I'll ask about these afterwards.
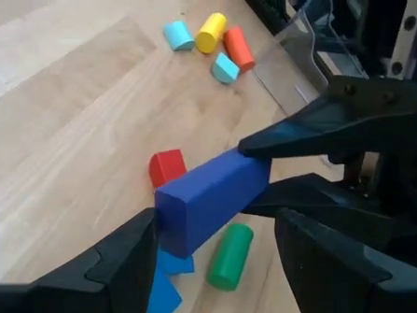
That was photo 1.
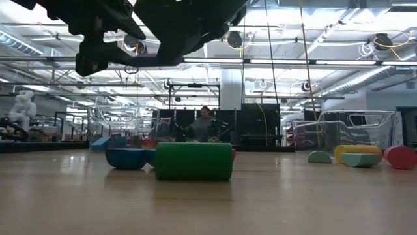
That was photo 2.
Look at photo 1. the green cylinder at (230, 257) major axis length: 69 mm
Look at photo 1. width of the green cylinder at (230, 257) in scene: 32 mm
